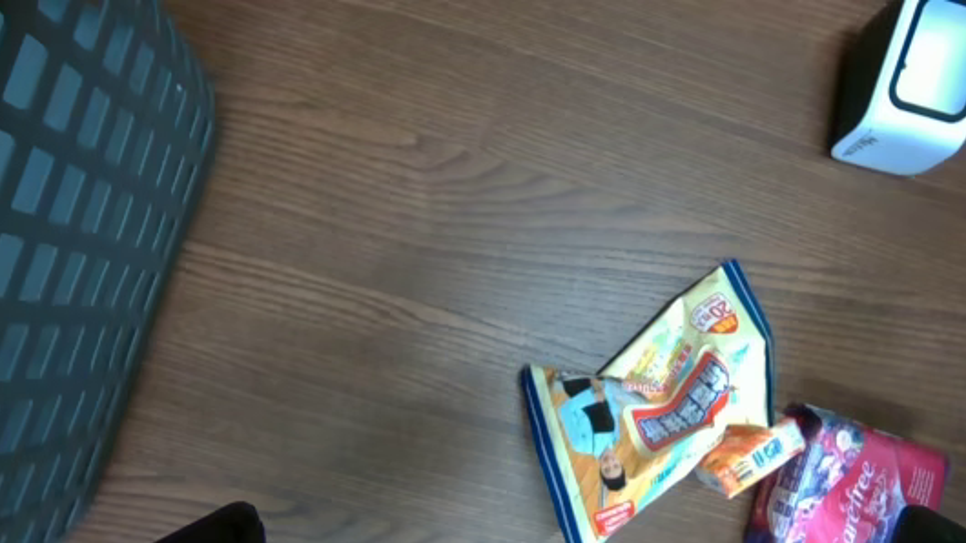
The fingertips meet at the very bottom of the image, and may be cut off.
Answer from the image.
TCP delta to the grey basket near (97, 90):
0.219 metres to the left, 0.052 metres up, 0.222 metres forward
estimated depth of the red-and-purple pack near (863, 474):
0.440 metres
end effector lateral offset to the yellow packet near (631, 421):
0.045 metres to the right
the yellow packet near (631, 421) z distance from camera:
0.421 metres
the red-and-purple pack near (863, 474) side-to-side offset relative to the gripper:
0.220 metres to the right
